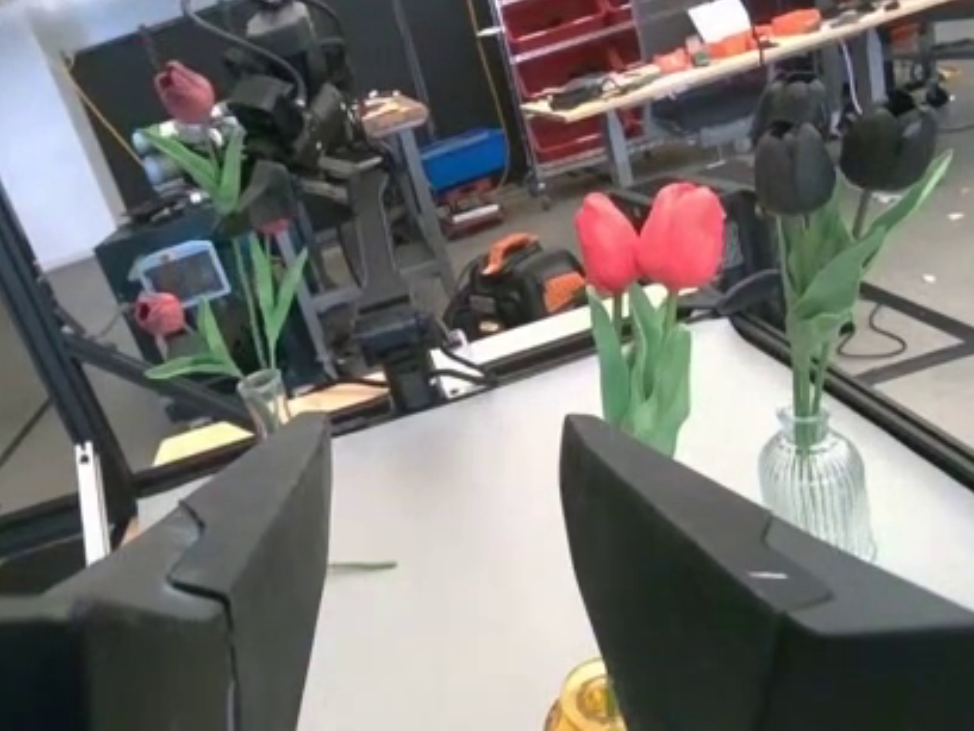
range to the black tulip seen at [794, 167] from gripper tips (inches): 12.6
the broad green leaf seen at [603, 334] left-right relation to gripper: right
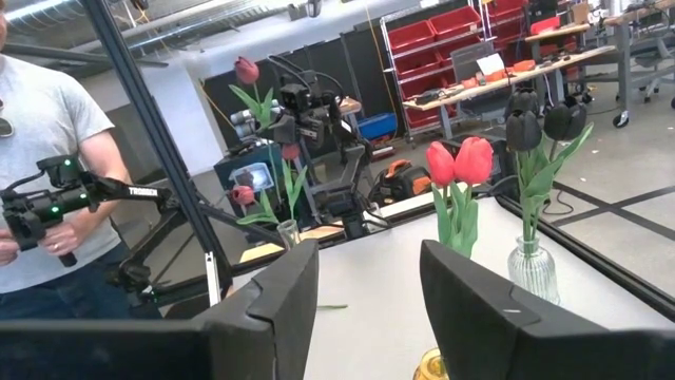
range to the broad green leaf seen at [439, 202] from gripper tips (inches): 10.6
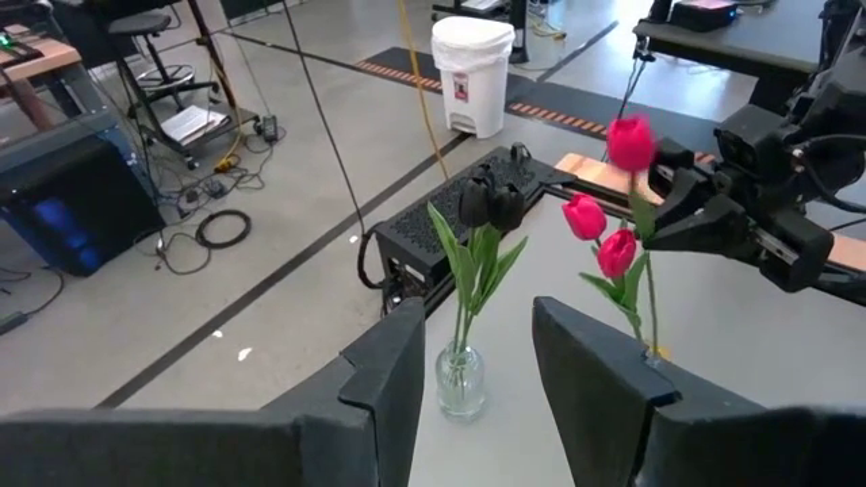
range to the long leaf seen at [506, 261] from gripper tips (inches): 14.4
